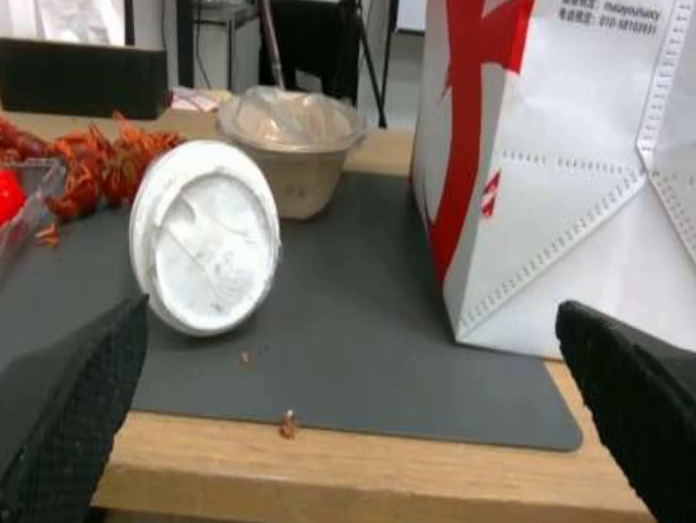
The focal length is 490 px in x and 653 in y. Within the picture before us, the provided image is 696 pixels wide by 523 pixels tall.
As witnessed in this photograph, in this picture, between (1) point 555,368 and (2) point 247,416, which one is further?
(1) point 555,368

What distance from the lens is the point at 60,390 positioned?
7.8 centimetres

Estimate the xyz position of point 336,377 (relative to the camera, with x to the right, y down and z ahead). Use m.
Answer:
(-0.007, 0.051, 0.286)

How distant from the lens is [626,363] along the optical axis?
0.324 feet

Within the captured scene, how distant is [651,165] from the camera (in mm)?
300

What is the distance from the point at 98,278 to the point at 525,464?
0.29 metres

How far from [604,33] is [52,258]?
1.253 ft

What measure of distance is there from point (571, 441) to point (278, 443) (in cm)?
15.6

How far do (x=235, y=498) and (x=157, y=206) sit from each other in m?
0.12

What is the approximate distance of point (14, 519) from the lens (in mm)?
64

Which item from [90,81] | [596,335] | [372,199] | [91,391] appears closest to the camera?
[91,391]

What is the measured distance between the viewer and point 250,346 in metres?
0.30

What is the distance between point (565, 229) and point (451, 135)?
9.2cm

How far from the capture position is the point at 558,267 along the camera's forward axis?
1.028ft

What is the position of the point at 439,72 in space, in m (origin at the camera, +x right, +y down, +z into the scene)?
(0.068, -0.106, 0.381)

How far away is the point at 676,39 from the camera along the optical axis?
0.922 ft

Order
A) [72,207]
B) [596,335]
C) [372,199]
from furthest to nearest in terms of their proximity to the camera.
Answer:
[372,199]
[72,207]
[596,335]

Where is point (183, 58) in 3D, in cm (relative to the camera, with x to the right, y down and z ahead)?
(-48.8, -44.9, 143.0)

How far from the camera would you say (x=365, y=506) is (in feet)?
0.74

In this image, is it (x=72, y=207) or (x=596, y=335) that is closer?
(x=596, y=335)

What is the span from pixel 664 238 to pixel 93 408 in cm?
32.8

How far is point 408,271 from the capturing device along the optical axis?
409mm

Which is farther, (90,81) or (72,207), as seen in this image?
(90,81)
